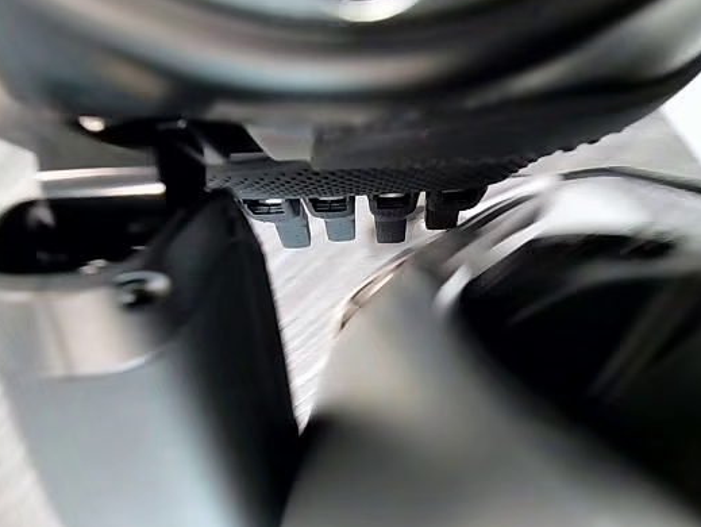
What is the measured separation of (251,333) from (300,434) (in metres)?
0.037

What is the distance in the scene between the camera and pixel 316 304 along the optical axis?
55.0cm

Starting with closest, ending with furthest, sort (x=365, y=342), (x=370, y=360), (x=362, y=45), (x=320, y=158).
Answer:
1. (x=362, y=45)
2. (x=320, y=158)
3. (x=370, y=360)
4. (x=365, y=342)

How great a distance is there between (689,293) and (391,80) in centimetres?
8.6

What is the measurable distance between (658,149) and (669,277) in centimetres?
47.4

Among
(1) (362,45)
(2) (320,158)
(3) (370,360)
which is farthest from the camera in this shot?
(3) (370,360)

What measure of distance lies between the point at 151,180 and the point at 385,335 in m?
0.089

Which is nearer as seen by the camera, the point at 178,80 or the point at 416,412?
the point at 178,80

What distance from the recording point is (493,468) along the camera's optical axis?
0.062m

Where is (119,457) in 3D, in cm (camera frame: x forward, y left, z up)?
(5.4, 3.1, -2.6)

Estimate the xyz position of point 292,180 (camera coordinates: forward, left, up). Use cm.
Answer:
(7.5, 1.0, 1.5)

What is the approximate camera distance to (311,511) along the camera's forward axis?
6.8 cm

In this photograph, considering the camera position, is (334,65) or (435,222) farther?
(435,222)

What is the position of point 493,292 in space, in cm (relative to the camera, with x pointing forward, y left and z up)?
(16.3, -5.8, -1.2)

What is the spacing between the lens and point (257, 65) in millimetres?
46

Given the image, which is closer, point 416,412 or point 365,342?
point 416,412

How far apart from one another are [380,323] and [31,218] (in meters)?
0.103

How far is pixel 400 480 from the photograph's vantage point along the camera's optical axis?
0.065 m

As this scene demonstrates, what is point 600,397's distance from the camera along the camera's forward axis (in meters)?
0.059

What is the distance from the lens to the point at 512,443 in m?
0.063

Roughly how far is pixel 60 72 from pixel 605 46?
6.1 cm

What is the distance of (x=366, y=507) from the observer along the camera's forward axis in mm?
63

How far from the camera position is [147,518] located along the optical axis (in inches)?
2.34
